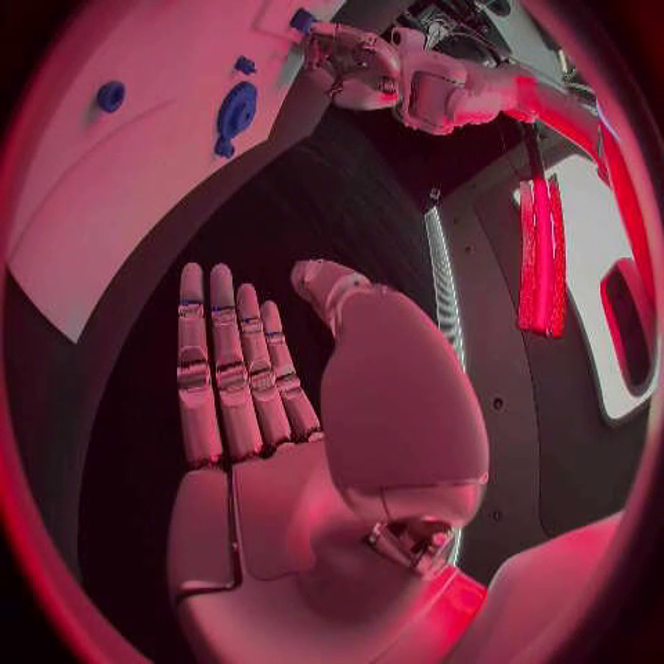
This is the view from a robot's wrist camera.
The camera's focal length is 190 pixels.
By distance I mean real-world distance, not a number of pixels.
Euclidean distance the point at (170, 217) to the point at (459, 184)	356 cm
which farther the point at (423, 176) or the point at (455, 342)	the point at (423, 176)
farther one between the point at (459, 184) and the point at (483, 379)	the point at (459, 184)
